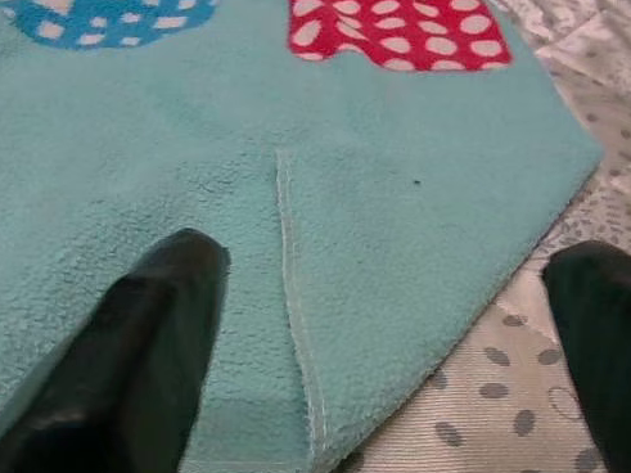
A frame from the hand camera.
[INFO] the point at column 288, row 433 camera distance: 132 millimetres.
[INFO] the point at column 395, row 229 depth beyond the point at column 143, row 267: 101 millimetres.
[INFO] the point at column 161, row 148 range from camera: 216 millimetres.
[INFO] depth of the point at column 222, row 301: 104 millimetres.
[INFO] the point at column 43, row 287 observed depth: 162 millimetres.
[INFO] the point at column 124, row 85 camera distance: 254 millimetres.
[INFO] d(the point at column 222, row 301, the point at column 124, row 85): 189 millimetres.
